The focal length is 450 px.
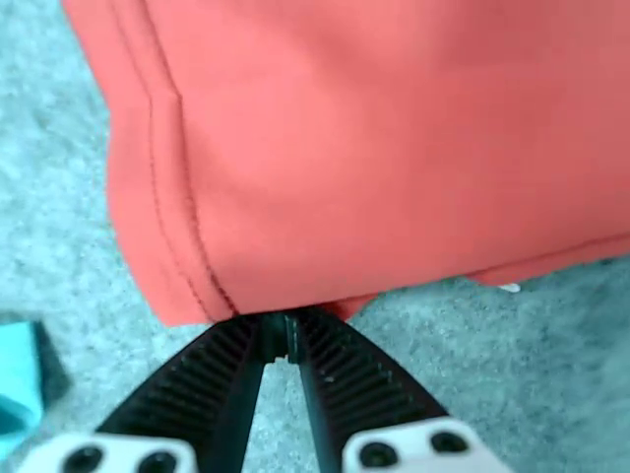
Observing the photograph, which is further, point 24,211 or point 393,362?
point 24,211

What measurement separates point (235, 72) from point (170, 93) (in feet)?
0.054

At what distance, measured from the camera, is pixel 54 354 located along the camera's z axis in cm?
12.9

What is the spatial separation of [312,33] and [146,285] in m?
0.072

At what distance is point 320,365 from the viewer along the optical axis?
0.098 metres

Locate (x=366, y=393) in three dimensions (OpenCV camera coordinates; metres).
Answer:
(0.012, 0.032, 0.088)

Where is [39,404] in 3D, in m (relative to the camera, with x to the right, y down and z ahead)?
(-0.071, 0.047, 0.122)

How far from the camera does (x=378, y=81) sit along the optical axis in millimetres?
105

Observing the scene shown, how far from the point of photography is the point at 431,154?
0.106 m

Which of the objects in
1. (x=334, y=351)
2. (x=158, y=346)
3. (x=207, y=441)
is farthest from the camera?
(x=158, y=346)

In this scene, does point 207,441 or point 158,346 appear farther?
point 158,346

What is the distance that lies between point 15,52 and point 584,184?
0.143 meters

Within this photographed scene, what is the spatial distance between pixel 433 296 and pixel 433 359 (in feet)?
0.061

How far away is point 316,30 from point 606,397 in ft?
0.427

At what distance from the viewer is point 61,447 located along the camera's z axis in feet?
0.237

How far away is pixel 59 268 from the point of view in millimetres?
124

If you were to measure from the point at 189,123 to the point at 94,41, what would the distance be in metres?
0.029

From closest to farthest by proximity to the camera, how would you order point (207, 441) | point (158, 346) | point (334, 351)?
point (207, 441), point (334, 351), point (158, 346)

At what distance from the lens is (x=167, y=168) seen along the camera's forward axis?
10.6 cm

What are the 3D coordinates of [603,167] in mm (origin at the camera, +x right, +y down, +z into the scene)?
(70, -15, 105)

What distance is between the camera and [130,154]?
0.108m

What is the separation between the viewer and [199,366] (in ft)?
0.317

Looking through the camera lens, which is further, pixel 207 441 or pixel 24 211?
pixel 24 211
